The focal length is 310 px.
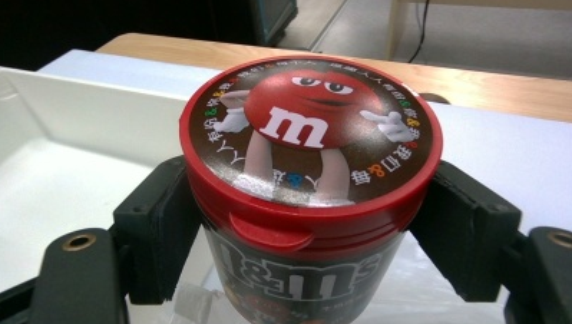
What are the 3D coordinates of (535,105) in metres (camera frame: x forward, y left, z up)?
(0.329, -0.264, 0.060)

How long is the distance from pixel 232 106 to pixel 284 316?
0.057m

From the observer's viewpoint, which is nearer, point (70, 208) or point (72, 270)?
point (72, 270)

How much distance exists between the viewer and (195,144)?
70 mm

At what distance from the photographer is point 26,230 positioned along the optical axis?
0.267 m

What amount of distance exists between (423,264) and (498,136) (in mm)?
153

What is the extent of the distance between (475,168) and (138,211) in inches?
10.59

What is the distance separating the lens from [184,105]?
234 mm

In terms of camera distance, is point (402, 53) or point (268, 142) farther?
point (402, 53)

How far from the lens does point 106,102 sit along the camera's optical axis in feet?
0.876

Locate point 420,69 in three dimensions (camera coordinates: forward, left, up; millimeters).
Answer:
(397, -172, 118)

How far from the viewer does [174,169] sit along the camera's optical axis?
85mm

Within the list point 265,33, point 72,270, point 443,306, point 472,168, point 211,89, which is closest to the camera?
point 72,270

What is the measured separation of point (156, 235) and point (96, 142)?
29.7 cm

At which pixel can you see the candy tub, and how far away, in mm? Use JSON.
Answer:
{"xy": [307, 187], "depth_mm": 62}

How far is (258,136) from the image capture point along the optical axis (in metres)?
0.071

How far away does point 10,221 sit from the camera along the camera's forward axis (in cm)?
27.5

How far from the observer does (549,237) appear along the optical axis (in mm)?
63
